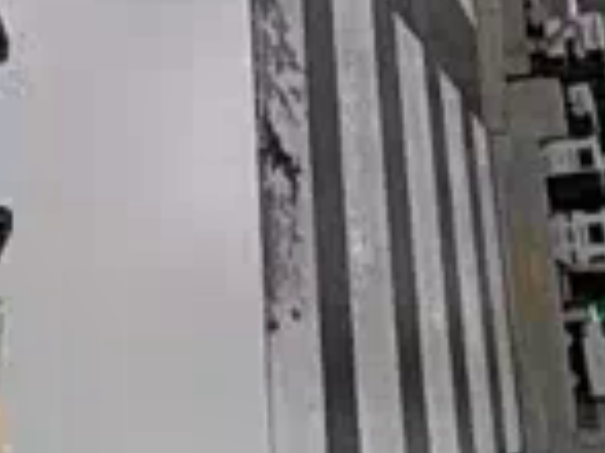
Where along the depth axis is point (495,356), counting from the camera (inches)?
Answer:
Roughly 225.2 in from the viewpoint.
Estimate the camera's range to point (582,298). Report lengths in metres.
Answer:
Roughly 9.704 m from the viewpoint.
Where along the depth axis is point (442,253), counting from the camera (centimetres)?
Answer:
466.4 cm.
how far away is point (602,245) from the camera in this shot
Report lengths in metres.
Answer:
About 9.073 m from the camera.
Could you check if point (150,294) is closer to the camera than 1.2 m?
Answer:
yes
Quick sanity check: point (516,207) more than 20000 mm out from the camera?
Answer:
no
